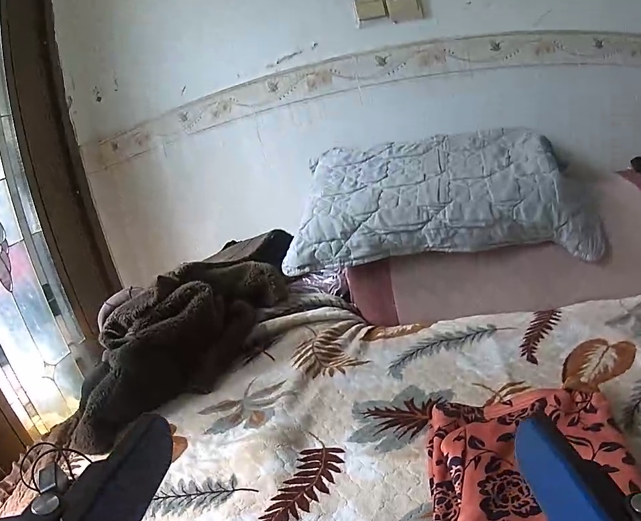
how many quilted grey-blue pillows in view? just one
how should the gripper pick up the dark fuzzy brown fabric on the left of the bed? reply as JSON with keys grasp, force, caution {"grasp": "pinch a raised fold near the top of the pile", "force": "light to moderate", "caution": "lift slowly so it doesn't drag the bedding along"}
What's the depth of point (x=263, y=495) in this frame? 0.442 m
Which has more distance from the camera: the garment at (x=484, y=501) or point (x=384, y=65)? point (x=384, y=65)
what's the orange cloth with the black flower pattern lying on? It's lying on the cream bedcover with the leaf print.
